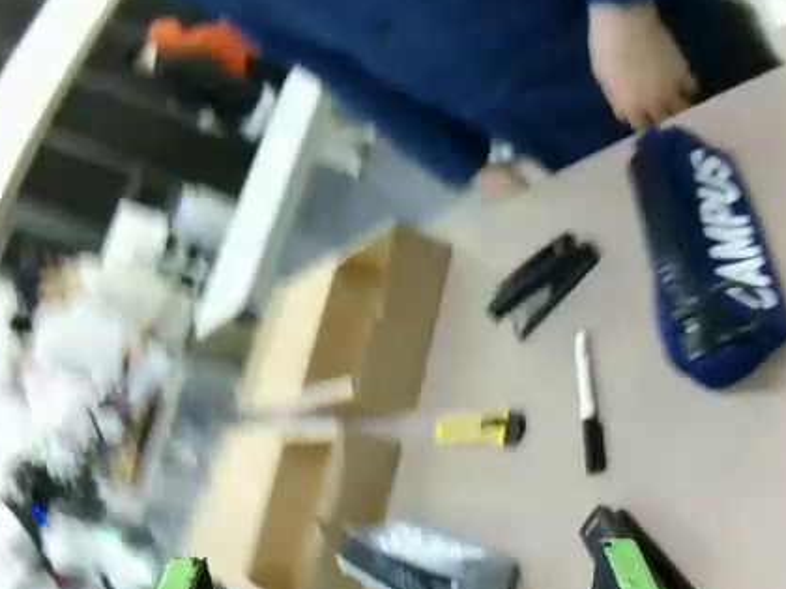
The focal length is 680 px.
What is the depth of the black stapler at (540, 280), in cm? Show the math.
True span ≈ 5.1 cm
Edges: (523, 264), (561, 300)
Apparent span = √((561 − 523)² + (300 − 264)²) = 52 px
Depth = focal length × true span ÷ apparent span = 680 × 5.1 ÷ 52 = 66.7 cm
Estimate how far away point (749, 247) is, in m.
0.427
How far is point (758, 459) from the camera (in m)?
0.397
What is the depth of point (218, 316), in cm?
217.2
